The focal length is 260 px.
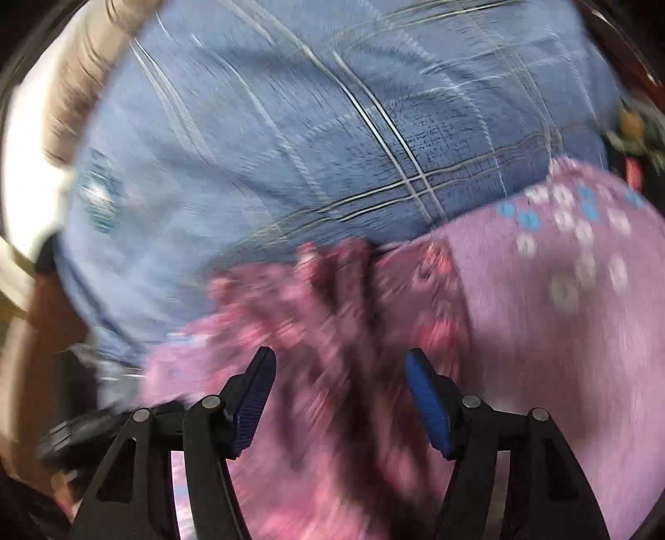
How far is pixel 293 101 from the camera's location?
165mm

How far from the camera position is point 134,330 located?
1.370 feet

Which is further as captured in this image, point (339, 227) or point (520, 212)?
point (339, 227)

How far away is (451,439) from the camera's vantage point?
0.060 meters

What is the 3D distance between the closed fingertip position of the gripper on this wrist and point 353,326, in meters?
0.051

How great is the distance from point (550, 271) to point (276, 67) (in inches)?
10.00

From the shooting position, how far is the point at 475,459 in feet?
0.154

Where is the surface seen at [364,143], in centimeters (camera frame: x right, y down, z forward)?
(2.2, -10.9, 17.8)

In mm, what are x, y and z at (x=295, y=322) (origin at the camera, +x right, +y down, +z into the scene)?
(-33, 32, 203)

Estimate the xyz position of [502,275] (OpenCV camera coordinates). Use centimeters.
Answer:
(11.4, -0.5, 14.9)

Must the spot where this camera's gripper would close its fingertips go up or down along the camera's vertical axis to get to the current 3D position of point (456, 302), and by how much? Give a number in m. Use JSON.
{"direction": "up", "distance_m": 0.023}

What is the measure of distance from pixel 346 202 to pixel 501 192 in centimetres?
14.1

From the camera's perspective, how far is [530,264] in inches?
5.41

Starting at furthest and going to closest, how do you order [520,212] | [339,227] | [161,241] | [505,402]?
[161,241] > [339,227] > [520,212] > [505,402]

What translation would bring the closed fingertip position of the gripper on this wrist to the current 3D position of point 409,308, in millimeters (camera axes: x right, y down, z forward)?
(51, -18, 47)

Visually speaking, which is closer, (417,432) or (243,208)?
(417,432)

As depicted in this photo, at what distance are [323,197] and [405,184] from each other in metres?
0.071

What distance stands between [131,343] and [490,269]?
68.3 cm

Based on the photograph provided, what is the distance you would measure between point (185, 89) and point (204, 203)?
13.0 centimetres

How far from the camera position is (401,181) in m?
0.193

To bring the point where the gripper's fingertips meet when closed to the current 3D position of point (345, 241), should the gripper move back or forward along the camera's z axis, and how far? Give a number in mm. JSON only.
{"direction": "forward", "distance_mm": 105}

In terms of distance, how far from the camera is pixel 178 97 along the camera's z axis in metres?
0.167

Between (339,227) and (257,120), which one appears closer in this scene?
(257,120)

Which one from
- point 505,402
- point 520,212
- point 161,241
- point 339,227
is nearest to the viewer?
point 505,402

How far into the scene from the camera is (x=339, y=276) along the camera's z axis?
0.701 ft

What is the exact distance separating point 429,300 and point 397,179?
0.100 m

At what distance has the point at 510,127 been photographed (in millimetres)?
143
